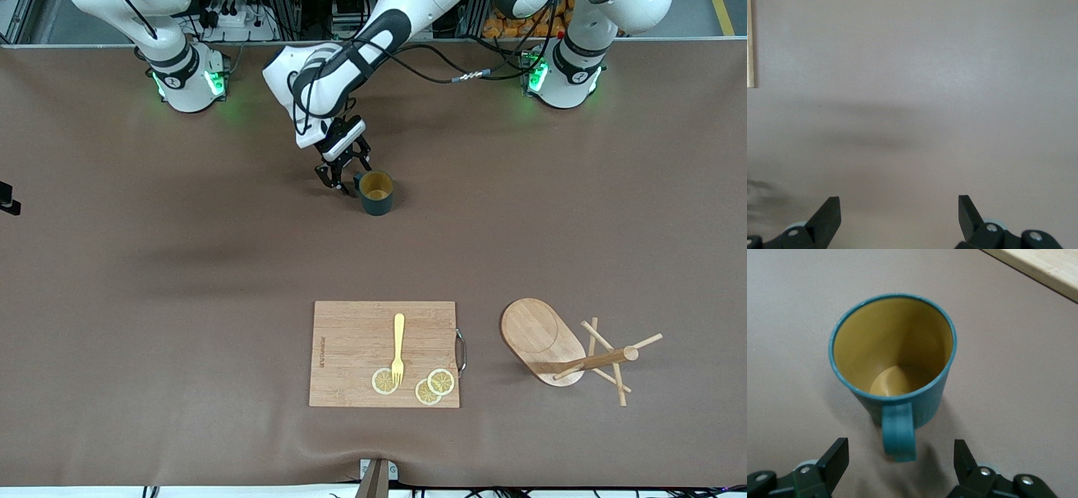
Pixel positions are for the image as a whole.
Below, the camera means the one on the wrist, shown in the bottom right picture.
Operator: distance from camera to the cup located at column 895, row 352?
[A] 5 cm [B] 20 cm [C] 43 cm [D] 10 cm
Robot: [B]
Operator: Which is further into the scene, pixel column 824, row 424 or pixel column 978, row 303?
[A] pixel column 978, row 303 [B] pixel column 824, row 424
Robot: [A]
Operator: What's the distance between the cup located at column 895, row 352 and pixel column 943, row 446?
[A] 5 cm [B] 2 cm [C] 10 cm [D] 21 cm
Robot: [C]
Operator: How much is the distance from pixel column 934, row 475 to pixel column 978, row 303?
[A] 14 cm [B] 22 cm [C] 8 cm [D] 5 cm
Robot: [B]
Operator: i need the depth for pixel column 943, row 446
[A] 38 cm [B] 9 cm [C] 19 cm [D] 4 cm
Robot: [C]
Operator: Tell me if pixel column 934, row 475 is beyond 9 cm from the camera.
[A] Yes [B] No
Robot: [A]
